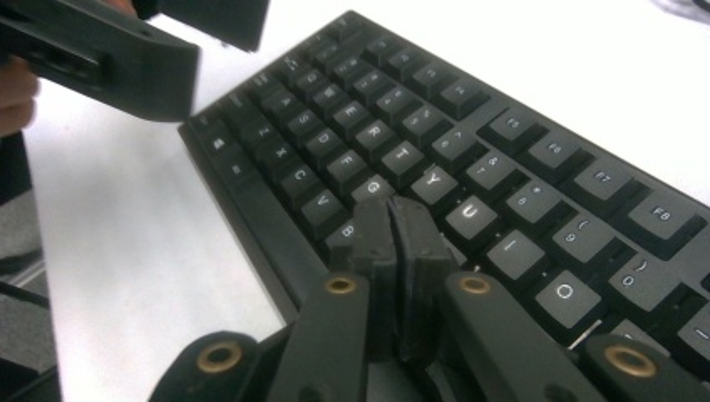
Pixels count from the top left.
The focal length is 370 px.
(1) checking depth order, the surface at (287, 121) or the surface at (270, 265) nearer the camera?
Solution: surface at (270, 265)
(2) checking depth order, the surface at (148, 355) or the surface at (473, 230) nearer the camera?
Solution: surface at (473, 230)
(3) checking depth order, the surface at (129, 359) or the surface at (213, 129) nearer the camera?
Solution: surface at (129, 359)
(4) If I'm looking through this camera, how far away is the surface at (74, 196)? (in cm) Digits only.
Solution: 21.6
(5) Please estimate how far the surface at (74, 196) lies from the surface at (213, 129). (in cm) Digits only.
Solution: 10.3
